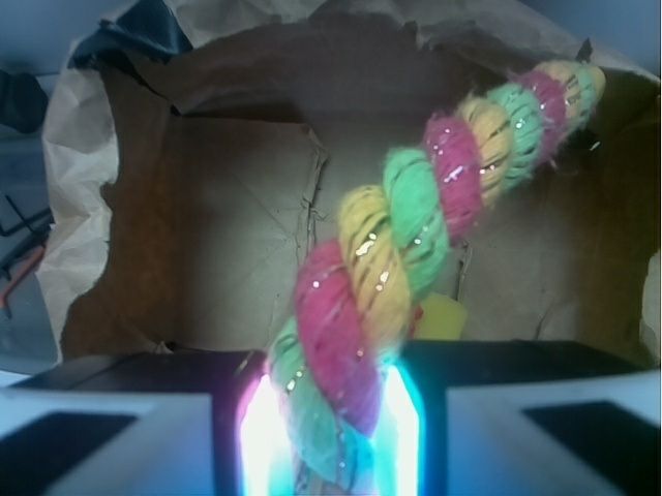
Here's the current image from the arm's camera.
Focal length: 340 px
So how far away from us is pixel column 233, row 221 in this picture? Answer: 8.9 in
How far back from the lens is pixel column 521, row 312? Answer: 8.6 in
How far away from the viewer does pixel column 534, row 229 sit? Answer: 8.8 in
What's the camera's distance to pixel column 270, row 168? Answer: 9.1 in
